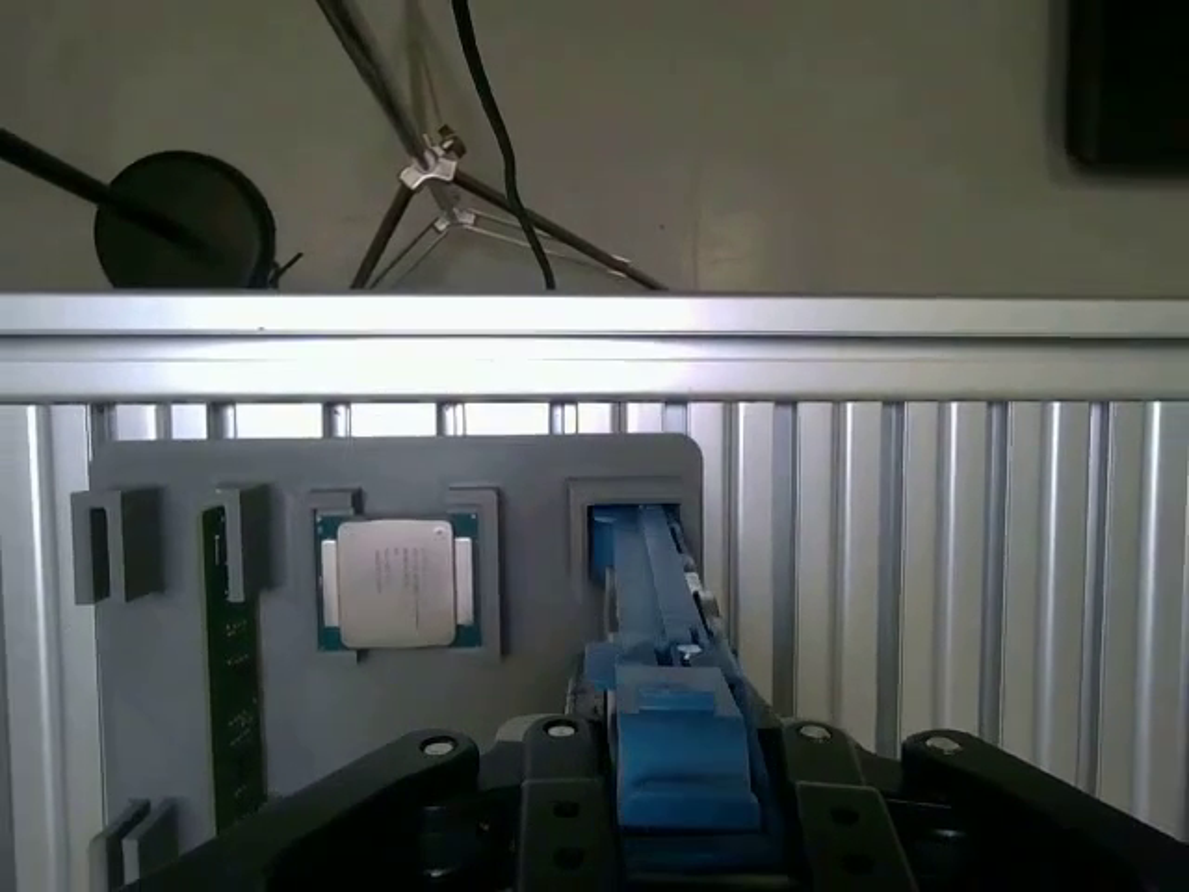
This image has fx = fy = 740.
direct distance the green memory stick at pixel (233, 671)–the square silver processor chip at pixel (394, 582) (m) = 0.06
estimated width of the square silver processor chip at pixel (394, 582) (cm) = 4
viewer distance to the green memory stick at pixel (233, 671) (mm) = 235
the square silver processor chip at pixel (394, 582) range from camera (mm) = 239
